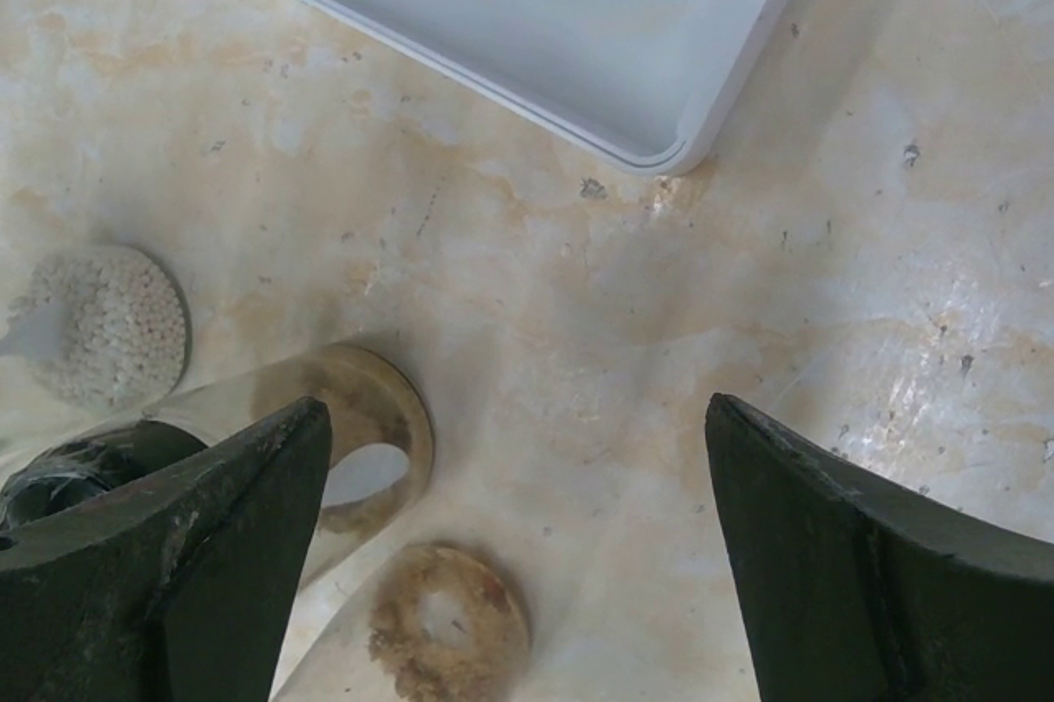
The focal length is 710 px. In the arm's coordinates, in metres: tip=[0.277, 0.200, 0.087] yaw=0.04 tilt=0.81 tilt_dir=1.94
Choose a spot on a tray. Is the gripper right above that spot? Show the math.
Tray: pixel (596, 15)
Going straight down, the gripper lands at: (599, 353)
Gap right in the picture ≈ 0.000 m
Gap up in the picture ≈ 0.098 m
Picture right, in the arm's axes = (cos(yaw), sin(yaw)) = (cos(0.04), sin(0.04)) = (0.999, 0.040)
Picture up, in the arm's axes = (-sin(yaw), cos(yaw)) = (-0.040, 0.999)
Move = gap right * picture right + gap up * picture up = 0.000 * (0.999, 0.040) + 0.098 * (-0.040, 0.999) = (-0.004, 0.098) m
Goal = tip + move = (0.277, 0.200) + (-0.004, 0.098) = (0.273, 0.298) m
Length of the move = sqrt((-0.004)^2 + 0.098^2) = 0.098 m
Lined up (within 0.02 m)? 0.098 >= 0.02, so no
